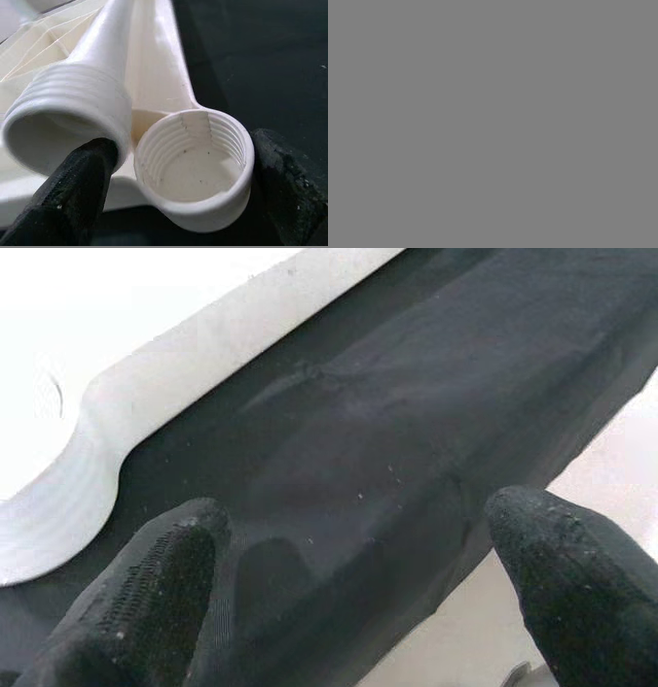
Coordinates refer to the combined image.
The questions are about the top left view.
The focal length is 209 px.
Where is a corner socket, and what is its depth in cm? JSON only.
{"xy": [197, 164], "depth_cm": 12.3}
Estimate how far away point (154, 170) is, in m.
0.110
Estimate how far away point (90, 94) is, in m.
0.079
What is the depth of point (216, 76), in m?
0.205
